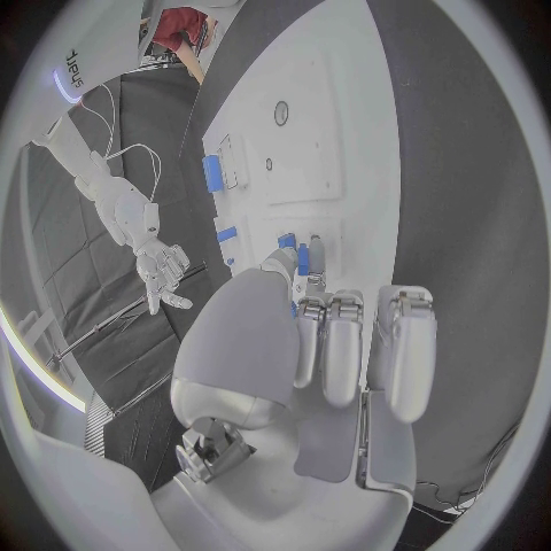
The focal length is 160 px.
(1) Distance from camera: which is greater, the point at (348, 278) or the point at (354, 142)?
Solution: the point at (348, 278)
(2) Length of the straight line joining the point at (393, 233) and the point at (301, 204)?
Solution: about 0.100 metres
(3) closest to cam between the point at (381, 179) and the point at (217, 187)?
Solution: the point at (381, 179)
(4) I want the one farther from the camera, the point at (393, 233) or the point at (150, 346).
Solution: the point at (150, 346)
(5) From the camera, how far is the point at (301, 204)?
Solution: about 0.167 metres
